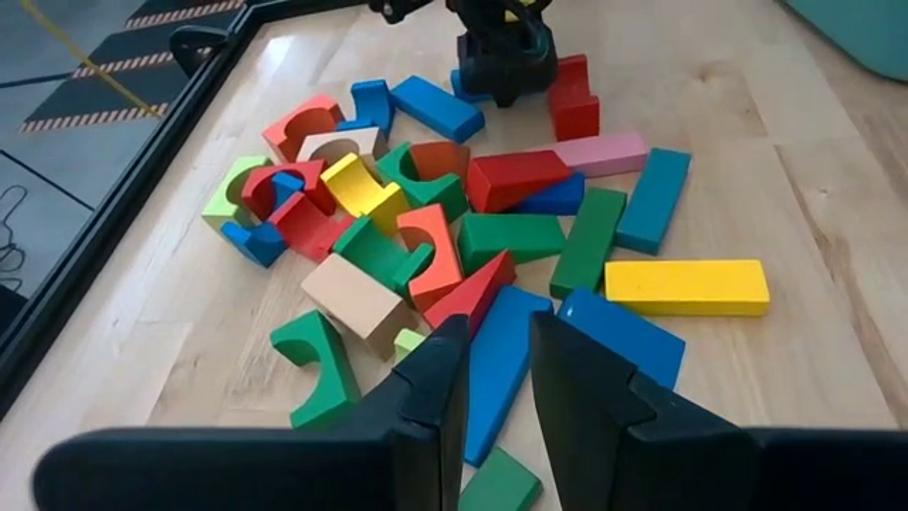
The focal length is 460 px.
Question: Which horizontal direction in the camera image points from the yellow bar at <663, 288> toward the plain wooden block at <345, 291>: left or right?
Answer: left

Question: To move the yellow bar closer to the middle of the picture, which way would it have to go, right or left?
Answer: left

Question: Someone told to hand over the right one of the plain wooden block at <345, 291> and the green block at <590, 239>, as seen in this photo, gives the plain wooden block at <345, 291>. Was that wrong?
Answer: yes

